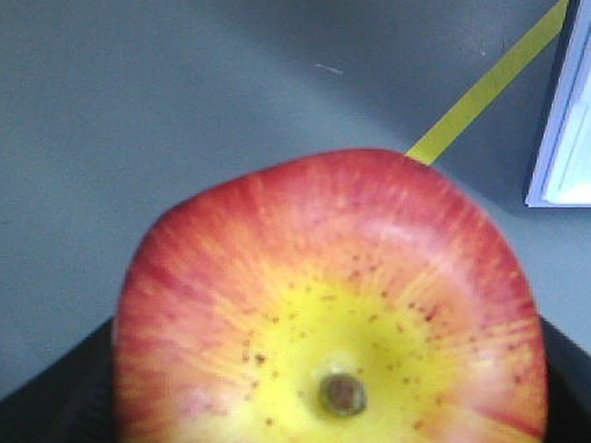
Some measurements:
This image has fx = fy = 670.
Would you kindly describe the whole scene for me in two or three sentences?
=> A red and yellow fruit that looks like an apple fills the lower middle of the view, with dark, blurry shapes on either side of it at the bottom. Behind it is a plain grey-blue surface with a yellow strip running diagonally toward the top right. Part of a pale, straight-edged object shows at the right edge.
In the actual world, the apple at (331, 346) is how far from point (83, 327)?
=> 1.3 m
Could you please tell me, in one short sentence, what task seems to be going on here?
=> The gripper seems to be picking up or moving a piece of fruit.
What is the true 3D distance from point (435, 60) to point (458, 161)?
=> 0.3 m
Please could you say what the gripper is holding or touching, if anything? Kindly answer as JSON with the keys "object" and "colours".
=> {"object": "apple", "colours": ["red", "yellow"]}
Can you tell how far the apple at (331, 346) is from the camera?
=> 0.1 m
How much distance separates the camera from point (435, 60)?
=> 1.4 m
